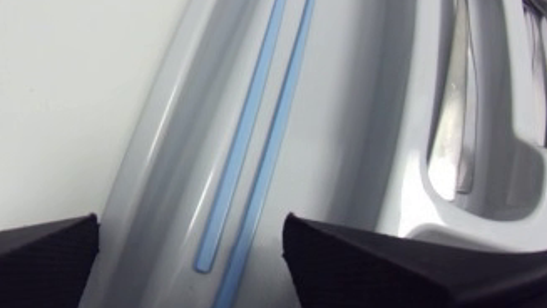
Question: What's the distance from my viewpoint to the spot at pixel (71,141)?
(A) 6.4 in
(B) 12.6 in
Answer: A

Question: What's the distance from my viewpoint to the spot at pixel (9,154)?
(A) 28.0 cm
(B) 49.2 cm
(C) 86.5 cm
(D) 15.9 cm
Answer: D

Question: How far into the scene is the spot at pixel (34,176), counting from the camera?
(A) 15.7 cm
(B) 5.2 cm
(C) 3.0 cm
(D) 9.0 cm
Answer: A

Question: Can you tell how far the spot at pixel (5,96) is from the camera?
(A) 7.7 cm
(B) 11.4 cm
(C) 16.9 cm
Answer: C

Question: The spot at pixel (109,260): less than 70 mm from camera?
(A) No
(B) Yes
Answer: A

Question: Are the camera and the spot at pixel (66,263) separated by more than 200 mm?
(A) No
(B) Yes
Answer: A

